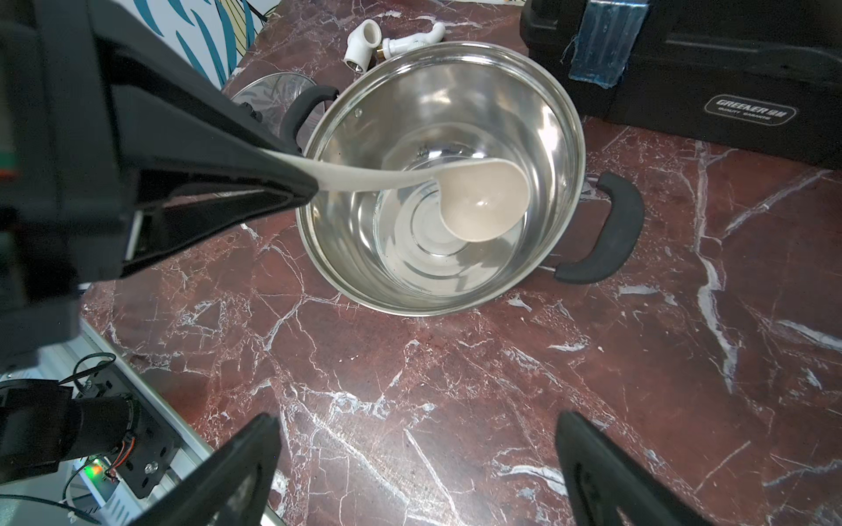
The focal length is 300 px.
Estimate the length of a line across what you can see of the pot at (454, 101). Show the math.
Actual size: about 25.2 cm
Edges: (318, 270), (561, 88)
Apparent size = sqrt((561 - 318)^2 + (270 - 88)^2) = 304 px
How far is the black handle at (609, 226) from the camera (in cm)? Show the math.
Actual size: about 7.6 cm
Edges: (582, 283), (631, 183)
Apparent size = sqrt((631 - 582)^2 + (283 - 183)^2) = 111 px
Depth = focal length * actual size / apparent size = 300 * 7.6 / 111 = 20.5 cm
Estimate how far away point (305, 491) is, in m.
0.320
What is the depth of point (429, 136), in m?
0.362
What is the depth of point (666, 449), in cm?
25.4
